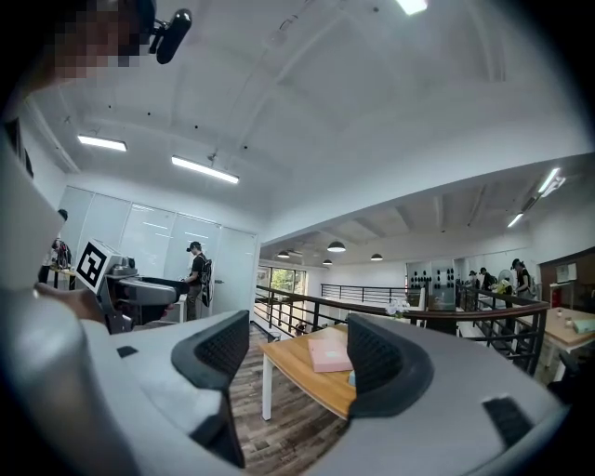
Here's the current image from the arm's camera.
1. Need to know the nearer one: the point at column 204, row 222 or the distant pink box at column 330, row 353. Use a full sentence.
Of the point at column 204, row 222 and the distant pink box at column 330, row 353, the shallower in depth is the distant pink box at column 330, row 353.
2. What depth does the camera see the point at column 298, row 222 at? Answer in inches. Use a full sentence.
Looking through the camera, the point at column 298, row 222 is about 100.8 in away.
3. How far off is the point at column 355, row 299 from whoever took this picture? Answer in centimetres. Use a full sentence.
The distance between the lens and the point at column 355, row 299 is 692.0 cm.
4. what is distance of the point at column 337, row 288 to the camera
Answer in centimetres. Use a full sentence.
The estimated depth of the point at column 337, row 288 from the camera is 781.3 cm.
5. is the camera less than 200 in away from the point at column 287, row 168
Yes
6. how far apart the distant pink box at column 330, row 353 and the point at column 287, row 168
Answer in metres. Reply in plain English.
Straight-line distance, the distant pink box at column 330, row 353 to the point at column 287, row 168: 3.319 m.
